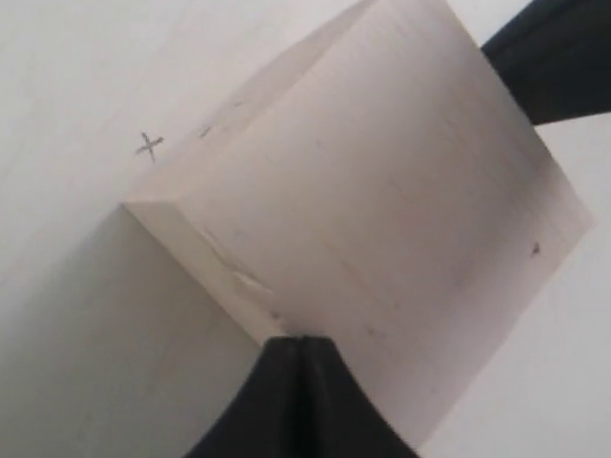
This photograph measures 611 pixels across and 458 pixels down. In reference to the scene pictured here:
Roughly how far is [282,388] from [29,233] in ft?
0.364

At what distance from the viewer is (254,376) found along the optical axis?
9.6 cm

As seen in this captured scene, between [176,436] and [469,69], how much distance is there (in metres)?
0.142

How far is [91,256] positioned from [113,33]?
0.223 feet

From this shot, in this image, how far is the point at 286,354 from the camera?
0.105 metres

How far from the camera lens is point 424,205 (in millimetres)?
128

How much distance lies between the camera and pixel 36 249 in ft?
0.560

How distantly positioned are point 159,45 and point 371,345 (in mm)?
118

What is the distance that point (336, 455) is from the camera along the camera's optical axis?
75 mm

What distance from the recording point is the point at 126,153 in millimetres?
180

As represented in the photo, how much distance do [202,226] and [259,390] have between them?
0.110 ft

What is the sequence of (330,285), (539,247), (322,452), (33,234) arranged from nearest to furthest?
(322,452) → (330,285) → (539,247) → (33,234)

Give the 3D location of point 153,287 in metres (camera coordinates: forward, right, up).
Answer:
(0.185, -0.048, -0.019)

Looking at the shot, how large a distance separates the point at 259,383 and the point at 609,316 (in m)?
0.230

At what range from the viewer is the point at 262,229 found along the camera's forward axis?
11.4 cm

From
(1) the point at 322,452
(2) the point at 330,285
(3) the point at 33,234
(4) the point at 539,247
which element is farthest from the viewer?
(3) the point at 33,234

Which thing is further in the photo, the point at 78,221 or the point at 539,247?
the point at 78,221

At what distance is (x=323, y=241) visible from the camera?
0.119m

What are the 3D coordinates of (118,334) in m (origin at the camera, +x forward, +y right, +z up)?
(0.181, -0.058, -0.032)

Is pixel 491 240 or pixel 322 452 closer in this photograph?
pixel 322 452

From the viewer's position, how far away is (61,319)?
0.174 meters

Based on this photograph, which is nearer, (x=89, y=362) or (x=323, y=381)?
(x=323, y=381)

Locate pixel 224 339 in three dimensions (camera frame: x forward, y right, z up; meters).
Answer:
(0.196, -0.027, -0.037)
